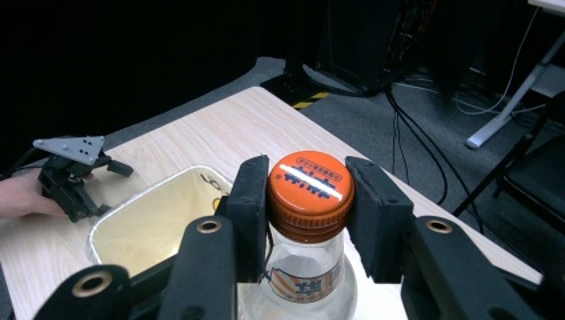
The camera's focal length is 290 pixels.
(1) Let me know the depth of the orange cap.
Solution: The camera is 3.5in from the orange cap.
